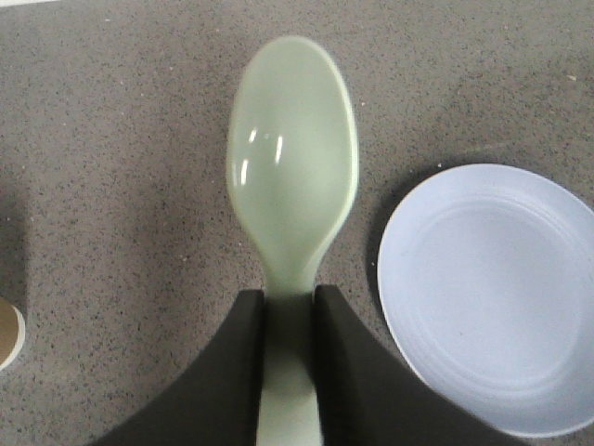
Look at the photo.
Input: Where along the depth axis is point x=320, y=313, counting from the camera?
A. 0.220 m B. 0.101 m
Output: B
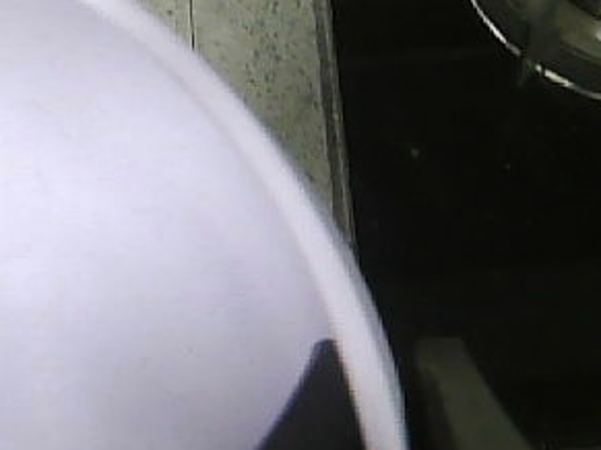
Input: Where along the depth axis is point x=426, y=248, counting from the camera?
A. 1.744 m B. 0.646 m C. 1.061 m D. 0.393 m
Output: D
